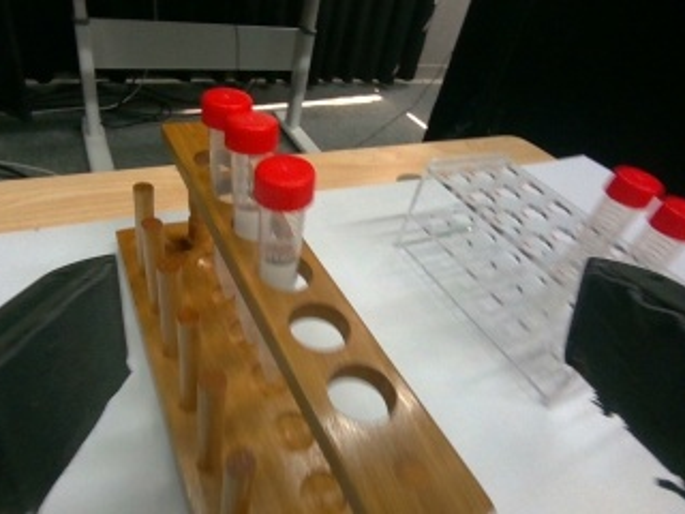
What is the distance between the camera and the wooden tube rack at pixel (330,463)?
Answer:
It's 135 mm away.
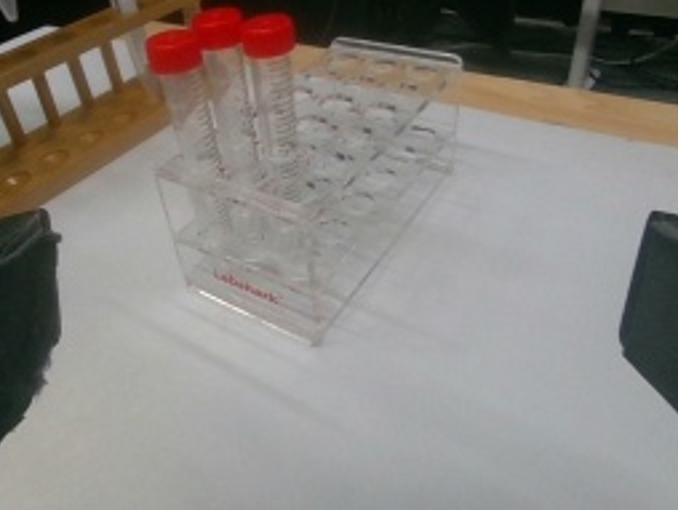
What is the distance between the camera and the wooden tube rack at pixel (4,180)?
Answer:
It's 369 mm away.
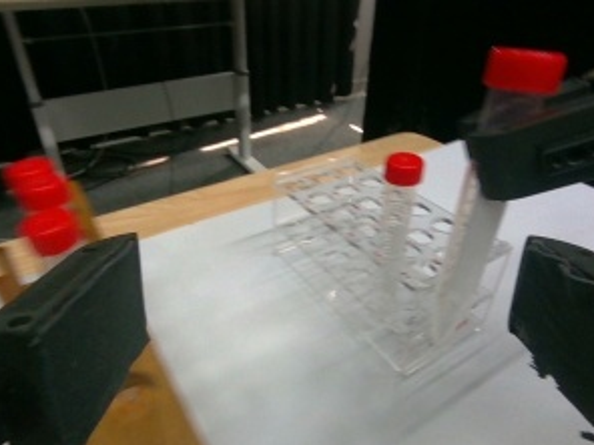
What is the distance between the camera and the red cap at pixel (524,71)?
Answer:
It's 125 mm away.
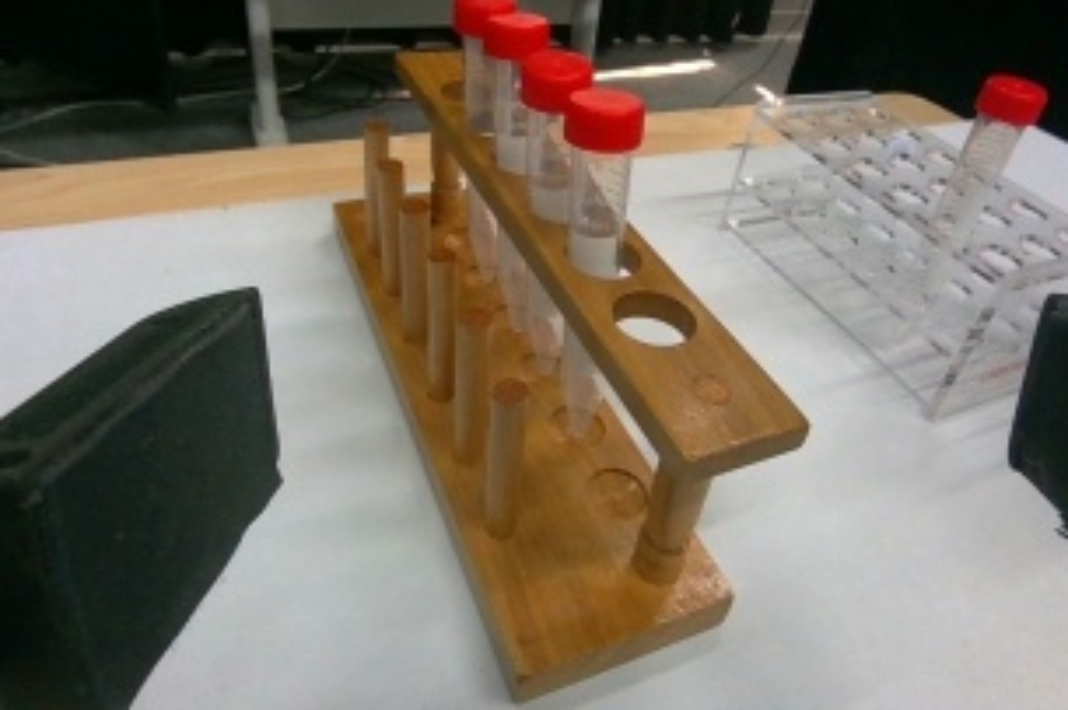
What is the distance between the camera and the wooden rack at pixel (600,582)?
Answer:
It's 216 mm away.
